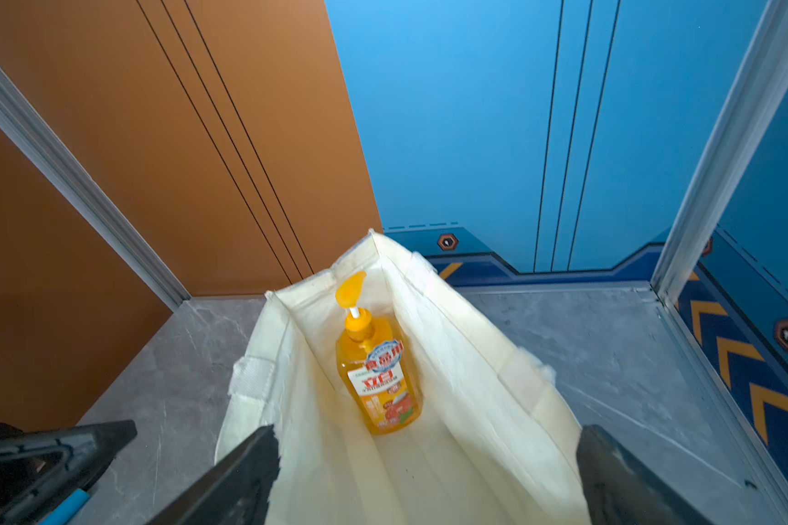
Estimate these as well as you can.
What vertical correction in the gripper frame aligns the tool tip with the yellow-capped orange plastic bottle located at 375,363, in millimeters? 187 mm down
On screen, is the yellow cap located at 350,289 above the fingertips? yes
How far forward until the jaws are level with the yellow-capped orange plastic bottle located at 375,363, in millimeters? 234 mm
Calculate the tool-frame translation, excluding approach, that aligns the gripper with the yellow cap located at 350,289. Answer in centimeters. 9.4 cm left / 9.6 cm down
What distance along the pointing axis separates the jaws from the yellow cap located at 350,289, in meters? 0.251 m
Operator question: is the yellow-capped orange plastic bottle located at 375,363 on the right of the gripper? no
